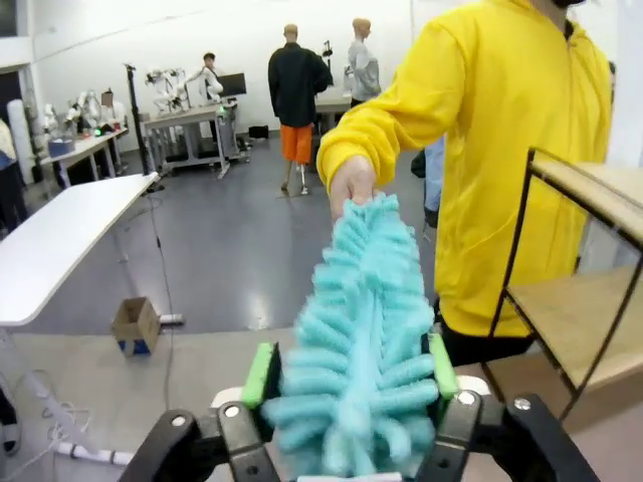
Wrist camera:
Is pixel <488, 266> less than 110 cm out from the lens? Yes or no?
yes

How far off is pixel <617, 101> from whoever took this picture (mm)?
1402

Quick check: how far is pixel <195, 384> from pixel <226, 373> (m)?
0.170

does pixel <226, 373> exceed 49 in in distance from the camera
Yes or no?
yes

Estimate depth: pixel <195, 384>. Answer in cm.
165.3

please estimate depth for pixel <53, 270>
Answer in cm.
89.3

